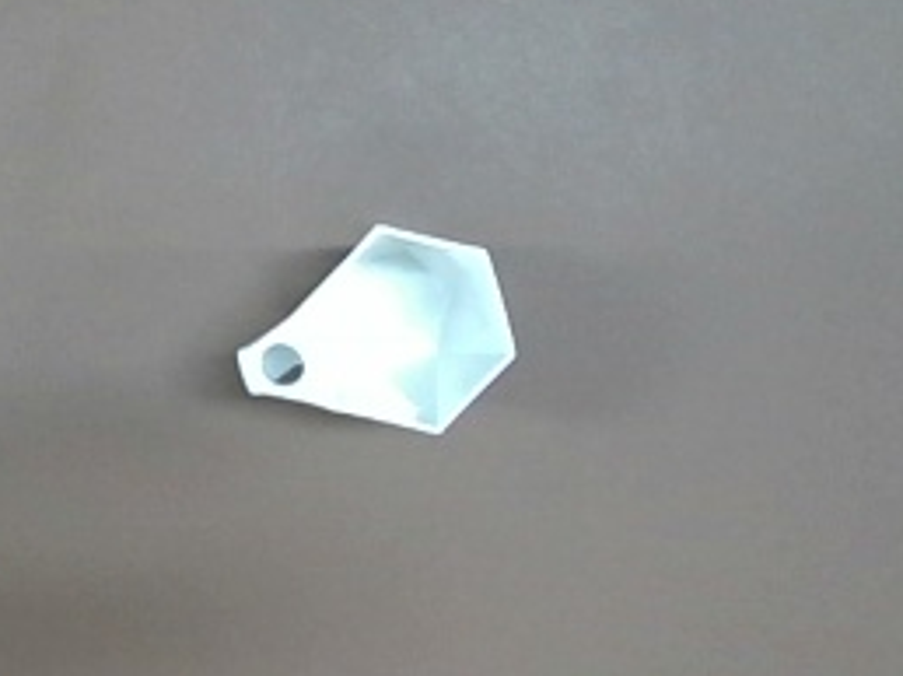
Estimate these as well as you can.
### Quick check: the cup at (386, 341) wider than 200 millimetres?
no

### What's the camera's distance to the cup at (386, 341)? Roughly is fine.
616 millimetres

